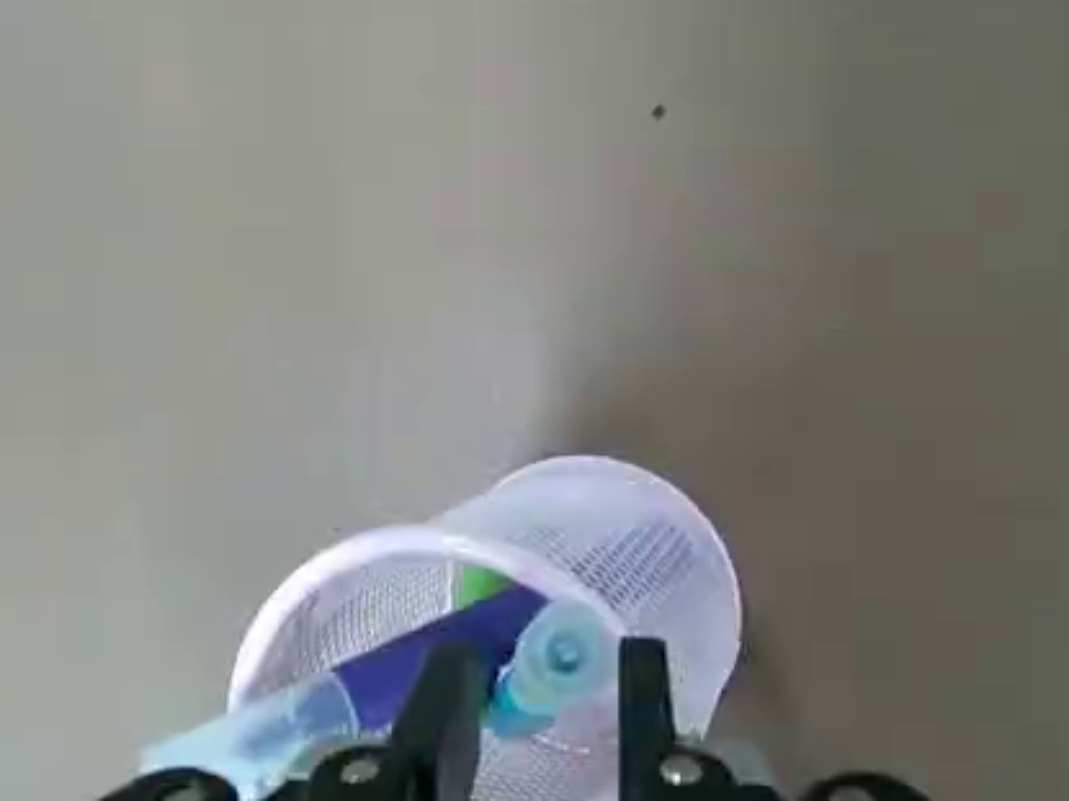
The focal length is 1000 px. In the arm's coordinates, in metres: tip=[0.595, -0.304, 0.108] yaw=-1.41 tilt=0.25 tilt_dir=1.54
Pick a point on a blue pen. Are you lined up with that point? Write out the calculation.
Blue pen: pixel (539, 660)
Spot straight below the gripper: (579, 653)
Error right in the picture ≈ -0.007 m
Error up in the picture ≈ -0.002 m
Picture right, in the arm's axes = (cos(yaw), sin(yaw)) = (cos(-1.41), sin(-1.41)) = (0.160, -0.987)
Picture up, in the arm's axes = (-sin(yaw), cos(yaw)) = (0.987, 0.160)
Move = error right · picture right + error up · picture up = -0.007 · (0.160, -0.987) + (-0.002) · (0.987, 0.160) = (-0.003, 0.007) m
Target = tip + move = (0.595, -0.304) + (-0.003, 0.007) = (0.592, -0.297) m
Length of the move = √((-0.003)² + 0.007²) = 0.008 m
Lined up (within 0.02 m)? 0.008 < 0.02, so yes
